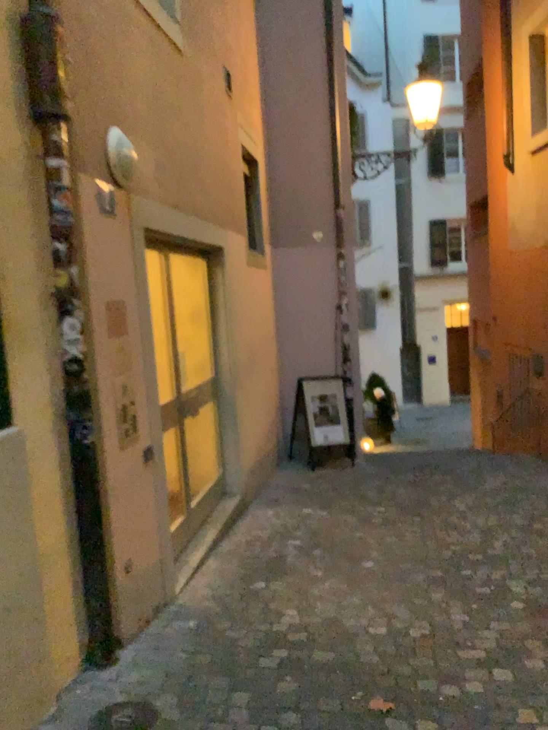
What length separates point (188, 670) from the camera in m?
2.70

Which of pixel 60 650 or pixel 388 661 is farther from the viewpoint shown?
pixel 388 661

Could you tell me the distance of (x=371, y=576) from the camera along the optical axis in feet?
12.7

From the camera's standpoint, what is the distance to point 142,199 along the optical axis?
3.53m

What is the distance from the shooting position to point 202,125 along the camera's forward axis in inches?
189

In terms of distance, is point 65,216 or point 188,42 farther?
point 188,42

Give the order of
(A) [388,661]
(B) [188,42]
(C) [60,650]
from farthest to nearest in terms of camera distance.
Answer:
(B) [188,42]
(A) [388,661]
(C) [60,650]

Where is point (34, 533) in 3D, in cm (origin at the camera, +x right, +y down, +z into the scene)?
(-93, 69, 237)

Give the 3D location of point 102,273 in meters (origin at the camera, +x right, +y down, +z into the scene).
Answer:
(-0.83, -0.41, 2.98)

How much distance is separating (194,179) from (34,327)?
8.22 ft

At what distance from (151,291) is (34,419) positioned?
1389mm

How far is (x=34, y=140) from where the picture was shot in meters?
2.46

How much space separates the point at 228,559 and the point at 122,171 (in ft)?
8.91

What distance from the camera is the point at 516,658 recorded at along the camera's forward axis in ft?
8.90

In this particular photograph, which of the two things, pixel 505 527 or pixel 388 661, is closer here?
pixel 388 661

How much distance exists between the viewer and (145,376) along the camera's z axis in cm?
345

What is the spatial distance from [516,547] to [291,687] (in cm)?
240

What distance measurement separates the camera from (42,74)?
2.51m

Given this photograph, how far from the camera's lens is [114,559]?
2955mm

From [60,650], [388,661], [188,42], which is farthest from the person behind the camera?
[188,42]

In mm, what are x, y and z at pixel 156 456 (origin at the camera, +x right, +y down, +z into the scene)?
(-678, 581, 3561)

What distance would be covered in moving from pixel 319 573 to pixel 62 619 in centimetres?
186

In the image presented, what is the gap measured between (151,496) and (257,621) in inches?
34.7
